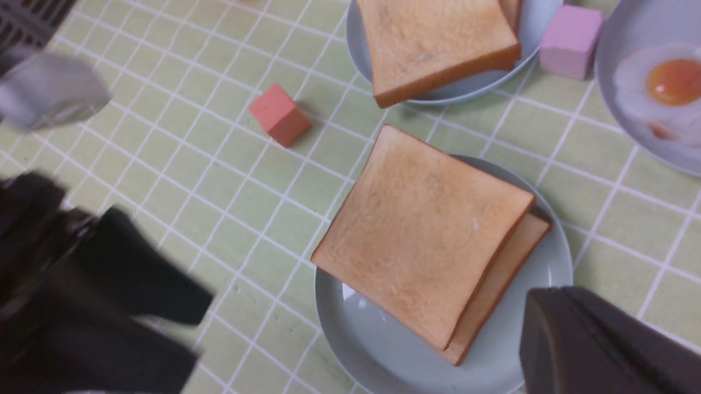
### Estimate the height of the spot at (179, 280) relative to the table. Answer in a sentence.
Relative to the table, the height of the spot at (179, 280) is 5.5 in.

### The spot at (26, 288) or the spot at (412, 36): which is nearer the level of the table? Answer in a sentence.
The one that's lower is the spot at (412, 36).

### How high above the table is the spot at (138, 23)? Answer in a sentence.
Relative to the table, the height of the spot at (138, 23) is 0.0 in.

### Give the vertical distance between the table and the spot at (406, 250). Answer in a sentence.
The spot at (406, 250) is 1.9 in above the table.

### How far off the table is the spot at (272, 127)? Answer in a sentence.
Relative to the table, the height of the spot at (272, 127) is 1.3 in.

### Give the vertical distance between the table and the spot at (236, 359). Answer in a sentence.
The spot at (236, 359) is 0.0 in above the table.

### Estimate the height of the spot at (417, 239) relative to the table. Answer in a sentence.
Measured up from the table, the spot at (417, 239) is at 2.0 in.

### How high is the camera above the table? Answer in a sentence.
The camera is 14.5 in above the table.

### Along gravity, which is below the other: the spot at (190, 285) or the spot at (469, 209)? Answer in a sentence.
Of the spot at (190, 285) and the spot at (469, 209), the spot at (469, 209) is lower.

